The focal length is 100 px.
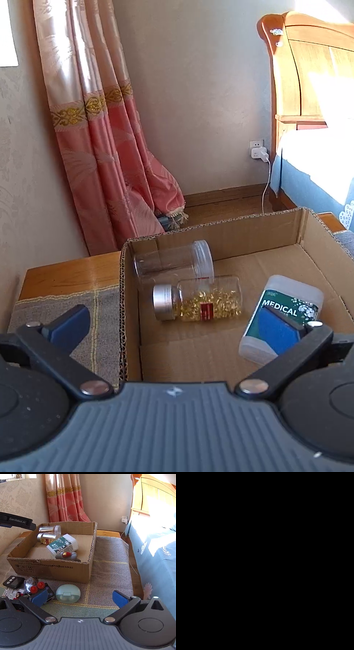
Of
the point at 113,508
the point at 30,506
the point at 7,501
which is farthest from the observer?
the point at 113,508

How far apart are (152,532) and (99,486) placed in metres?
0.894

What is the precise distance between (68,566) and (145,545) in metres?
0.797

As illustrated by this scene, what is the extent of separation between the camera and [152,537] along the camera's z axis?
2.253 ft

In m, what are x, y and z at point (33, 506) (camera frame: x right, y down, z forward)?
(-0.399, -0.429, 0.597)

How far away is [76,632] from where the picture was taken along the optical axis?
4.2 cm

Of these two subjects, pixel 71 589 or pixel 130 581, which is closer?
pixel 71 589

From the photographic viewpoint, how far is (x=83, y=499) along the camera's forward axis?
1203 millimetres

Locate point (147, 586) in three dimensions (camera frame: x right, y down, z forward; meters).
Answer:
(0.444, 0.171, 0.639)

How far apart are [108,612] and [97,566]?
145 millimetres

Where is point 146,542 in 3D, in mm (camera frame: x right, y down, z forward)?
(505, -173, 743)

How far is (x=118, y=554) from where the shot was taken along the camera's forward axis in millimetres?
354

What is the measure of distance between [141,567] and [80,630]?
2.898 ft

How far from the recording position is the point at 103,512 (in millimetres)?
1319

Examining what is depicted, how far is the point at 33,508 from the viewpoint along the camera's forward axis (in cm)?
60.5

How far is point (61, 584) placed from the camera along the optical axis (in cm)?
26.5

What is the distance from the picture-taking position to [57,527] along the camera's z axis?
1.258ft

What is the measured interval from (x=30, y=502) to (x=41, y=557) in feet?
1.751

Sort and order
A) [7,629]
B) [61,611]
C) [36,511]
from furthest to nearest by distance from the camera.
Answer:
[36,511] > [61,611] > [7,629]

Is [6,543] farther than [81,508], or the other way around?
[81,508]

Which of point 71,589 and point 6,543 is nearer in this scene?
point 71,589

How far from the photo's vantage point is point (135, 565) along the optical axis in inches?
38.96

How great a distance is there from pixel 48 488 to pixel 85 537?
670 mm
